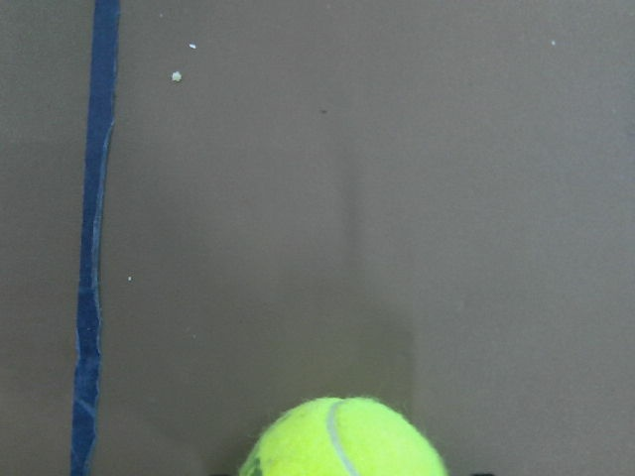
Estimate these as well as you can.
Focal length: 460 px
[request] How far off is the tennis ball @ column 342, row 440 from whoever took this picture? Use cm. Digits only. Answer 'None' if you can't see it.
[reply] 13.0
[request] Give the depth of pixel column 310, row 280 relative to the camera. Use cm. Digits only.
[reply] 17.6
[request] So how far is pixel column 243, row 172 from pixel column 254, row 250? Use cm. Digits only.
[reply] 3.0
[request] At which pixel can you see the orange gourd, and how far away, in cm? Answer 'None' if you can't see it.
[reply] None
